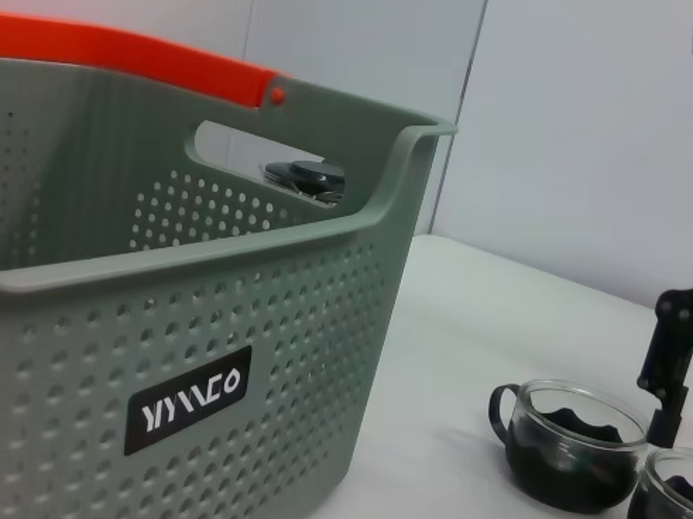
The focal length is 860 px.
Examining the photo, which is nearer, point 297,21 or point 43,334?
point 43,334

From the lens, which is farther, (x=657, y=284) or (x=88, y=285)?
(x=657, y=284)

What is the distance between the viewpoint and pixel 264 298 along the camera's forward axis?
1.001 feet

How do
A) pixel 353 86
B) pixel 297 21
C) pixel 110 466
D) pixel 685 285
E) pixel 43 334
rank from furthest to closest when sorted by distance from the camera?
pixel 685 285
pixel 353 86
pixel 297 21
pixel 110 466
pixel 43 334

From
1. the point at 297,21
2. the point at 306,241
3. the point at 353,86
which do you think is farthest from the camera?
the point at 353,86

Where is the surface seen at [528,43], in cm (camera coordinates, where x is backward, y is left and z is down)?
(-92.5, -19.6, -23.4)

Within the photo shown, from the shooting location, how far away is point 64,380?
0.786ft

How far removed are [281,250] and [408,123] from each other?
151 millimetres

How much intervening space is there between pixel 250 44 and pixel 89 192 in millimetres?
188

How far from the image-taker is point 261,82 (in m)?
0.484

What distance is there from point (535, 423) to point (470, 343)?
0.733 feet

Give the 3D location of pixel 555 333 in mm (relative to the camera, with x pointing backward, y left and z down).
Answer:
(-762, -185, 66)

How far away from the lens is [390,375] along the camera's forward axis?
59.9cm

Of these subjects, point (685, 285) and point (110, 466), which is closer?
point (110, 466)

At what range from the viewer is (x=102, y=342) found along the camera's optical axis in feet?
0.806

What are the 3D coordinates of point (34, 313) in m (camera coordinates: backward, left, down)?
(-0.223, 0.080, 0.014)

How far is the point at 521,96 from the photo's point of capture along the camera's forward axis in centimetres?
93.8

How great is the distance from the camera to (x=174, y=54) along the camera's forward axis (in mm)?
502

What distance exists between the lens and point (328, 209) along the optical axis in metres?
0.466

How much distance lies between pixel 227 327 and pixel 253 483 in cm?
8.4

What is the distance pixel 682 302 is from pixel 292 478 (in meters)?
0.207

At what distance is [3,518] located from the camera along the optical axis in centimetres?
23.8

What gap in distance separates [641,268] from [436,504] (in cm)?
54.2
